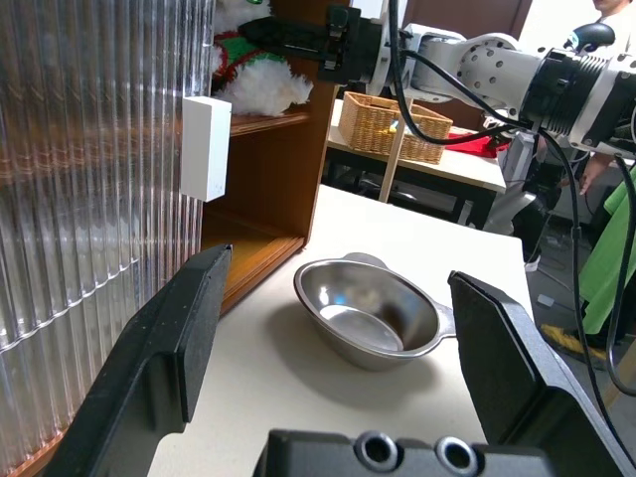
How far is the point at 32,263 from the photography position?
0.151 m

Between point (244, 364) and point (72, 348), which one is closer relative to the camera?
point (72, 348)

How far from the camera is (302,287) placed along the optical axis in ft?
1.150

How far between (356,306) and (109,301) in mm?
249

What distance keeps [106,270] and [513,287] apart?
1.611 ft

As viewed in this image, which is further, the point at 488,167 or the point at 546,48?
the point at 488,167

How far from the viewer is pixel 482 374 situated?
8.9cm

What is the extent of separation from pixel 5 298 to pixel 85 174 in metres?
0.056

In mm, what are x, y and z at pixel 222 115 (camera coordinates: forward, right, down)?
(200, -49, -64)

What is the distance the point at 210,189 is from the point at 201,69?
62 mm

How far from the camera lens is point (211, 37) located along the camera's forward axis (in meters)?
0.200

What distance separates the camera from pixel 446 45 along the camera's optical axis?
1.028ft

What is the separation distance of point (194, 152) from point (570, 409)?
7.54 inches

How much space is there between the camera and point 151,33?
0.546 feet

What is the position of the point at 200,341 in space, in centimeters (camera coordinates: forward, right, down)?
(7.9, -2.4, 2.0)

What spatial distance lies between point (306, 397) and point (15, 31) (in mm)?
264

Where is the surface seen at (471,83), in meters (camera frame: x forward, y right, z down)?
(0.317, 0.125, -0.128)

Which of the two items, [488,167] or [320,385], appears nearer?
[320,385]

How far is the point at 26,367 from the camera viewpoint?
0.545ft

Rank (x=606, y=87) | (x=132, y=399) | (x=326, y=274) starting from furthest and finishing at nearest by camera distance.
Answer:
(x=326, y=274)
(x=606, y=87)
(x=132, y=399)

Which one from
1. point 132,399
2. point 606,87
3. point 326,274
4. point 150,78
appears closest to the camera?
point 132,399

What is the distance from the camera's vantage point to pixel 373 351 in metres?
0.295

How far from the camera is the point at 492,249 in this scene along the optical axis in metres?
0.627
